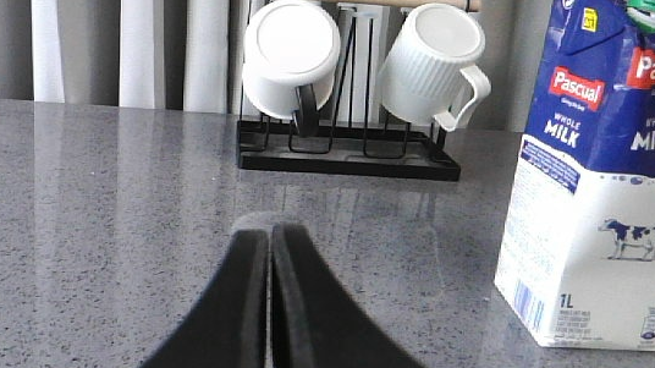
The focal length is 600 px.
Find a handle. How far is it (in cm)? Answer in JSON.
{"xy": [306, 116], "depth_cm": 52.2}
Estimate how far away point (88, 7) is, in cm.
75.2
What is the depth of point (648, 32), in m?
0.301
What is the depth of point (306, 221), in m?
0.479
